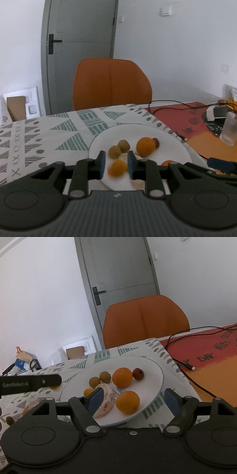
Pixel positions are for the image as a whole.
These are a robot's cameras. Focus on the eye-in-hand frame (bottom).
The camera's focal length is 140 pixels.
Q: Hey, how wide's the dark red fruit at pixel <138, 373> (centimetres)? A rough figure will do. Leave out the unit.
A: 3
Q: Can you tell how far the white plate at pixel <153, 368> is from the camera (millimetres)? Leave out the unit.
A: 278
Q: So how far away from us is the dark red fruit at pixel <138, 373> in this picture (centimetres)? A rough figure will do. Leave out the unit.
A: 29
